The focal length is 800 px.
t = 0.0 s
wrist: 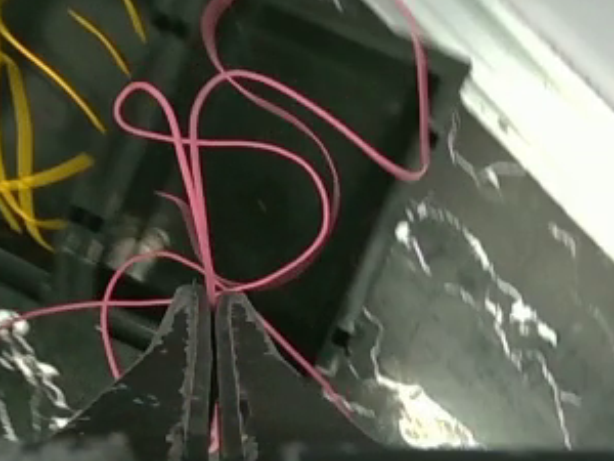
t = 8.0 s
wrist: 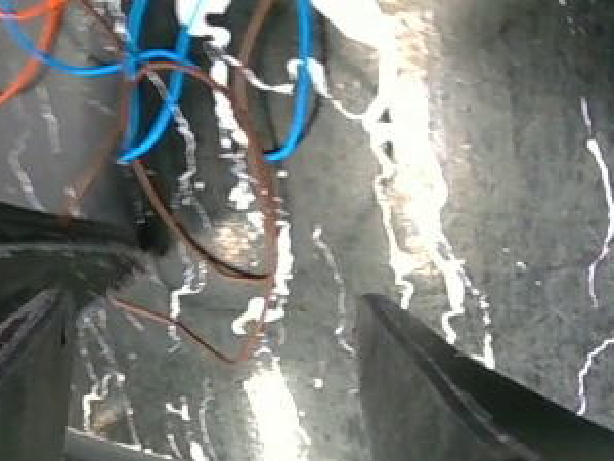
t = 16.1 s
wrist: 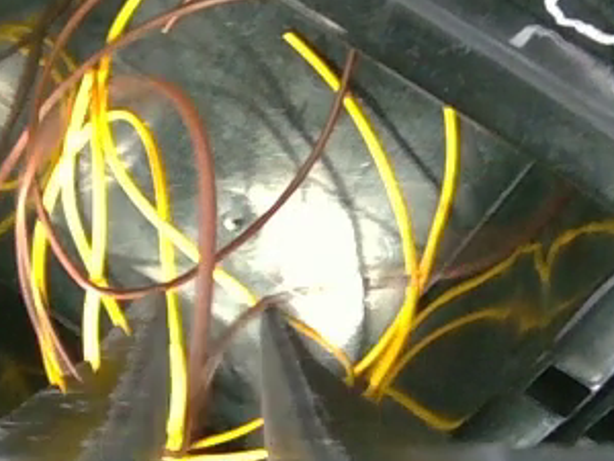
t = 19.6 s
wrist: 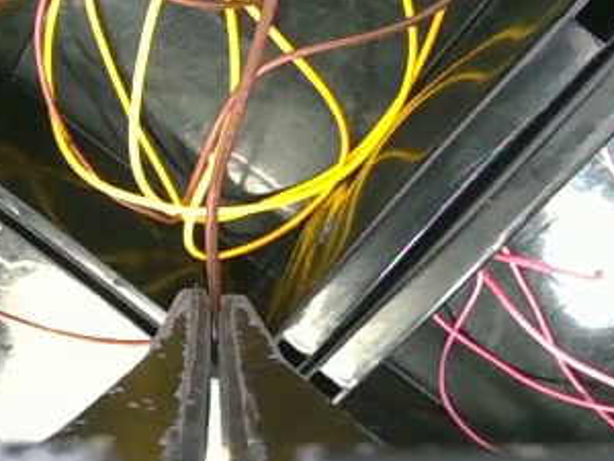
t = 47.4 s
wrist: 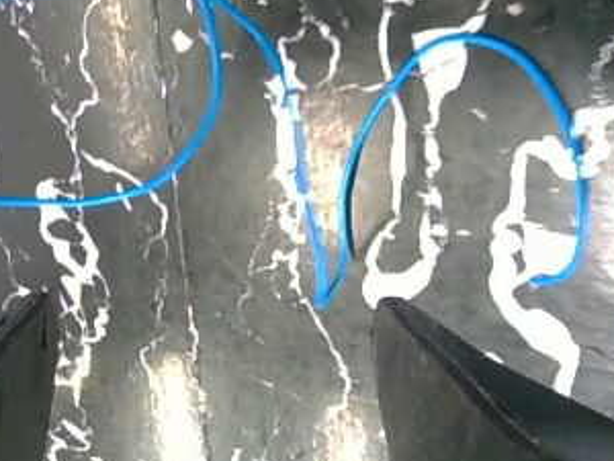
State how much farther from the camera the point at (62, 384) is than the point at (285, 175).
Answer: 89 mm
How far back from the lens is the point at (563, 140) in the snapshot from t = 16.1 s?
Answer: 99 mm
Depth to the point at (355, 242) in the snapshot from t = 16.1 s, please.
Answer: 199 mm
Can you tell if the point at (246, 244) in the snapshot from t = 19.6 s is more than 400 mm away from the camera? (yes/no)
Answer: no
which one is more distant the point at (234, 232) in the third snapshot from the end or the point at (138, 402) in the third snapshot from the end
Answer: the point at (234, 232) in the third snapshot from the end
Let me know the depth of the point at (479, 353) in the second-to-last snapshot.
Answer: 243 mm
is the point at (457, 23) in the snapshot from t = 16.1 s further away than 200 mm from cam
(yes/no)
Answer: no
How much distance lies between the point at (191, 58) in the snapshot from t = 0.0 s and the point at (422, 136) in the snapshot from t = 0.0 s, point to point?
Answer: 102 mm
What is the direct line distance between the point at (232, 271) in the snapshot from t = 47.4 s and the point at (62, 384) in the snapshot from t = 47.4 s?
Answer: 116 mm
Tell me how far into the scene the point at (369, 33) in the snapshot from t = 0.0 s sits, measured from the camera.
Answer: 327 mm
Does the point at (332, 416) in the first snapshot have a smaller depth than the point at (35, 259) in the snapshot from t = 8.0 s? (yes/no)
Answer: yes
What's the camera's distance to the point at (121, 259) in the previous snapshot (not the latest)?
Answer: 217 mm
